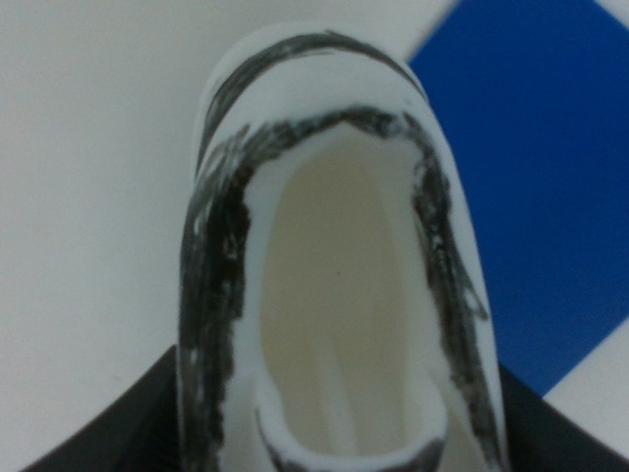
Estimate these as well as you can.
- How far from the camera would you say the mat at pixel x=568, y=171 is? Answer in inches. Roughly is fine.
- ~7 inches.
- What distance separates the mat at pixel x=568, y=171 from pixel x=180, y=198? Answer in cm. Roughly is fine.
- ~12 centimetres.
